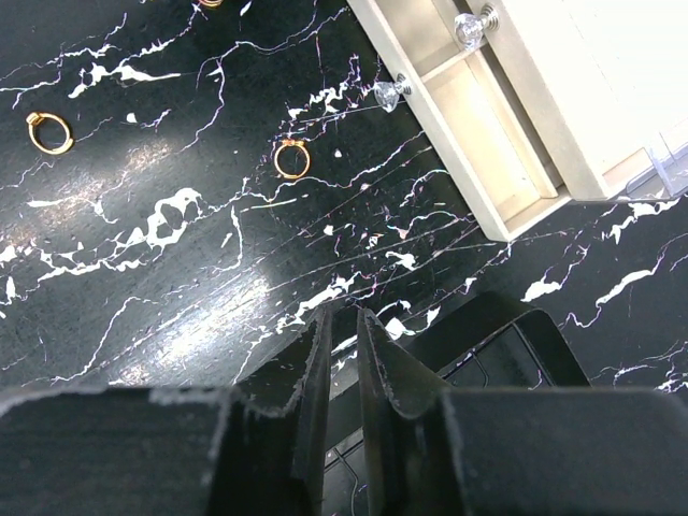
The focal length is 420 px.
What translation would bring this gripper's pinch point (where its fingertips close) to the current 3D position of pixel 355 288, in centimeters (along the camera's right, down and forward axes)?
(0.6, -0.2, 13.0)

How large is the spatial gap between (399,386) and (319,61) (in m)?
0.235

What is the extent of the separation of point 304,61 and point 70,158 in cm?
15.3

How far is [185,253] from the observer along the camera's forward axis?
263 mm

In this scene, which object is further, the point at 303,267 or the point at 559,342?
the point at 303,267

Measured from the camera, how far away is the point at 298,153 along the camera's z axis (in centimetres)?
26.5

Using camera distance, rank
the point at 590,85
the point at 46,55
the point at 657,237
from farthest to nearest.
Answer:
1. the point at 657,237
2. the point at 46,55
3. the point at 590,85

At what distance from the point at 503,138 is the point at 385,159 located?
7.9cm

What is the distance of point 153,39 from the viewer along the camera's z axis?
24.8 cm

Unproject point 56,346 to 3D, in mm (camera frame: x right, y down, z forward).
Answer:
(-181, 52, 258)

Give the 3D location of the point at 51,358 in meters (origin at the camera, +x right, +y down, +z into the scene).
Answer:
(-0.184, 0.060, 0.258)

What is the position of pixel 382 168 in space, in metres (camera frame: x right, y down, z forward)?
(0.022, -0.061, 0.273)

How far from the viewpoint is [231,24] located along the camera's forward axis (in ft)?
0.828

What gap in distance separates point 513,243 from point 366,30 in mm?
169

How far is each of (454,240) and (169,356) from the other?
7.91 inches

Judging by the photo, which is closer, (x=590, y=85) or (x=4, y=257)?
(x=590, y=85)

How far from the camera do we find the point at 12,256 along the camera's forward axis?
0.819 feet

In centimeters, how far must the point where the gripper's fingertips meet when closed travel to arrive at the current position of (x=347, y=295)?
13.0

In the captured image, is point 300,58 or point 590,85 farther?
point 300,58

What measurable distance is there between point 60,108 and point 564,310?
1.156ft

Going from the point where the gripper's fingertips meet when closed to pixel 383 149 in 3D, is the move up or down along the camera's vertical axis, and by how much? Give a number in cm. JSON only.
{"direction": "up", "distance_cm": 9.2}

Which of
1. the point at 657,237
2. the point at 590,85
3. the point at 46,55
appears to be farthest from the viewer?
the point at 657,237

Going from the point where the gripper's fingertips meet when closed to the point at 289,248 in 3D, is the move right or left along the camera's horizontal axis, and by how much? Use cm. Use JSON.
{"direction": "left", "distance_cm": 3.6}

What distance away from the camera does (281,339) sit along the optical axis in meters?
0.276

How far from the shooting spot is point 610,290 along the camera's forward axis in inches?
11.96

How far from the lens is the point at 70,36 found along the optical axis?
0.242 meters

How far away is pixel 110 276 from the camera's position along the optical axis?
0.258m
